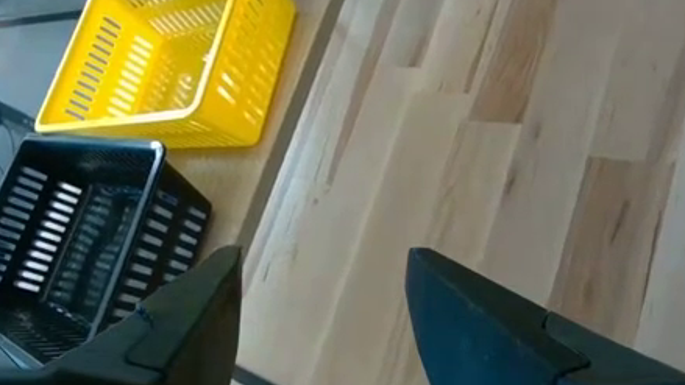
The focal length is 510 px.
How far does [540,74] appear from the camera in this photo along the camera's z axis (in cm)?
37.2

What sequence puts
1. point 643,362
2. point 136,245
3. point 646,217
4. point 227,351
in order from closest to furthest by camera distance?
point 643,362 < point 227,351 < point 136,245 < point 646,217

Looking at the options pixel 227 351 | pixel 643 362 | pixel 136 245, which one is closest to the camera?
pixel 643 362

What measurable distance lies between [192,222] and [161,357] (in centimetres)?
20.3

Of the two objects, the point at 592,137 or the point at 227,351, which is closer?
the point at 227,351

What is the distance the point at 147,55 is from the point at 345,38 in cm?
20.1

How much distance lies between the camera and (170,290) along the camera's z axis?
79mm

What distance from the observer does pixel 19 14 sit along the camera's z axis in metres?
3.553

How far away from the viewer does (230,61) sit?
24.5 cm

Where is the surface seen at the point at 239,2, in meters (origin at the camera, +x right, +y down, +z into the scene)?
(-0.052, -0.095, 0.247)

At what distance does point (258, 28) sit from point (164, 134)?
0.076m

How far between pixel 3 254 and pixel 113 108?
0.120 meters

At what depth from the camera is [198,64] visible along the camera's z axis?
0.353 metres

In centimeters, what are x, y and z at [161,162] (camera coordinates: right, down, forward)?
(-8.3, -1.4, 22.4)

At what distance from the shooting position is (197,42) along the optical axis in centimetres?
35.5

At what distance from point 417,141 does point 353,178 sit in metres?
0.060

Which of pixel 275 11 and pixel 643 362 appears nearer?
pixel 643 362

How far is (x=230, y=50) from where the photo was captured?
9.58 inches

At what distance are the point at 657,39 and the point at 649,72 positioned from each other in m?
0.024

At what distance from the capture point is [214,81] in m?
0.235

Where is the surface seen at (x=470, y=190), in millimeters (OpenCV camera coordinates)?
(88, -1, 366)

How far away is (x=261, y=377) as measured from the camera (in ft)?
1.282

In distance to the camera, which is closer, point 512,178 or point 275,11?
point 275,11
